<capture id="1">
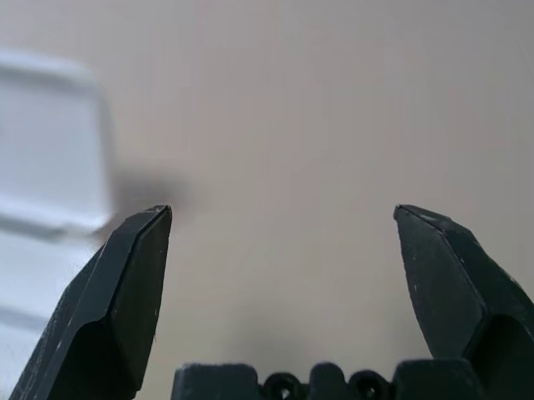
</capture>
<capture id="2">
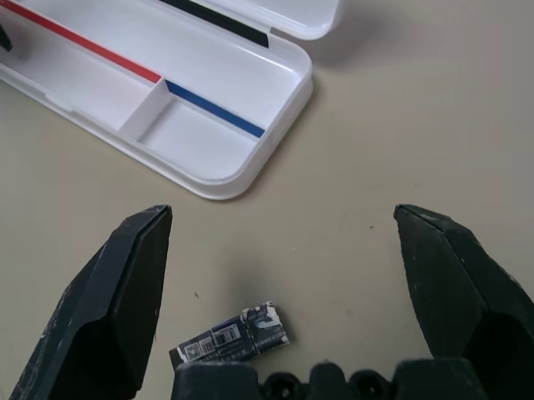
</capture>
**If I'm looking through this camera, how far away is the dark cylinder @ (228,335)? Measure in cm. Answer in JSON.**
{"estimate_cm": 13.9}

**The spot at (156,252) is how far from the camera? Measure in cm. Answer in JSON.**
{"estimate_cm": 10.5}

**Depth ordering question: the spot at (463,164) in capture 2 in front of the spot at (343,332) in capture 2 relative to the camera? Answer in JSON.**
{"estimate": false}

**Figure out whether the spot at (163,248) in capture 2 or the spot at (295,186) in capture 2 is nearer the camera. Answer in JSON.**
{"estimate": "spot at (163,248) in capture 2"}

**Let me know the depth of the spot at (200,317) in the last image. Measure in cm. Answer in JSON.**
{"estimate_cm": 15.4}

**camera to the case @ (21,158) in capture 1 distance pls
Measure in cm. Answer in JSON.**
{"estimate_cm": 24.4}

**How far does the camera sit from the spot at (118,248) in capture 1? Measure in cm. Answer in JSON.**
{"estimate_cm": 8.9}

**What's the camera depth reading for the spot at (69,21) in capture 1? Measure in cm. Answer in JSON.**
{"estimate_cm": 35.5}

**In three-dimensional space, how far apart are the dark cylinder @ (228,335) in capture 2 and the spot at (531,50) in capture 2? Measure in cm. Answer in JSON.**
{"estimate_cm": 19.5}

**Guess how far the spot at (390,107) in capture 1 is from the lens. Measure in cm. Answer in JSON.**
{"estimate_cm": 28.4}

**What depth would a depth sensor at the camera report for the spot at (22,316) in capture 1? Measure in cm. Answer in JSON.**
{"estimate_cm": 17.9}

